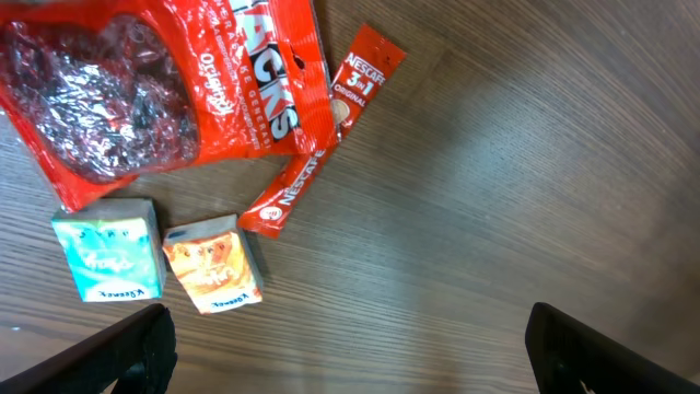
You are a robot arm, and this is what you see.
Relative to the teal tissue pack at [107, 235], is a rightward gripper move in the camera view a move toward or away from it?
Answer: away from
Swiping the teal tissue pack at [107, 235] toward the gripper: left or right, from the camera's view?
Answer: right
